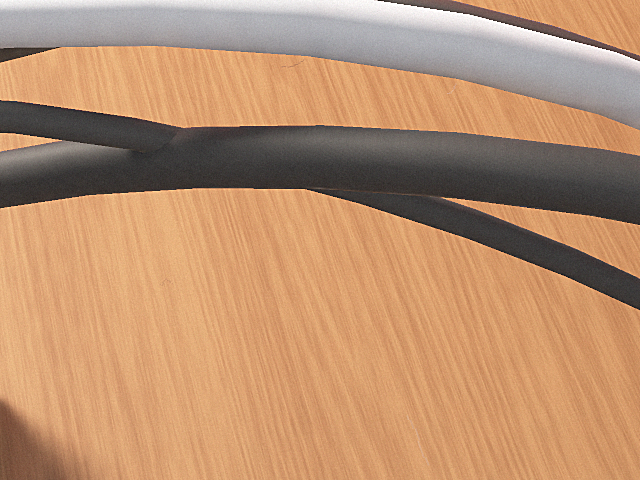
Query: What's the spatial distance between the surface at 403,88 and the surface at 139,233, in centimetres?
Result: 12.6 centimeters
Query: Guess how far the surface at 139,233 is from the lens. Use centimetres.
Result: 55.2 centimeters
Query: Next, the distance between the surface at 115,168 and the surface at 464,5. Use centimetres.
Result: 10.1 centimeters
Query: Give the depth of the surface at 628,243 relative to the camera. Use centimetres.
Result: 56.0 centimeters
